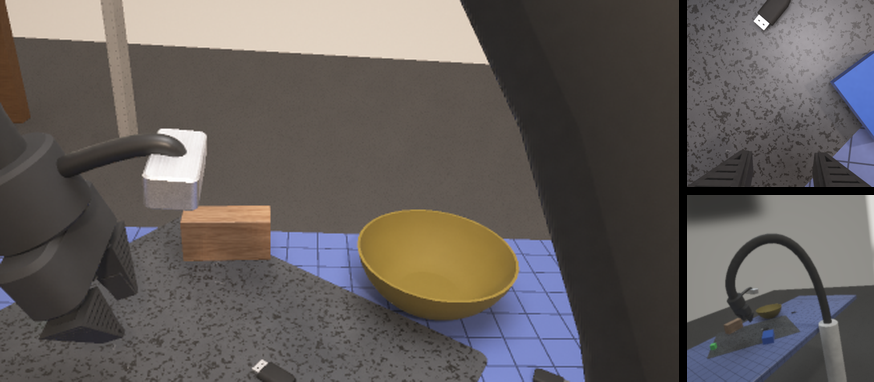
* **the point at <742, 4> depth (from camera) (cm):** 22
* **the plug at <770, 12> camera distance (cm):** 21
* **sensor-to-point at <706, 133> distance (cm):** 24
* **the point at <767, 131> distance to camera (cm):** 23
* **distance the point at <825, 17> to the plug at <770, 12> (cm):** 6
* **the point at <825, 17> camera distance (cm):** 21
* **the point at <808, 184> distance from viewpoint (cm):** 23
* **true distance the point at <748, 66> to the point at <788, 93> (cm):** 5
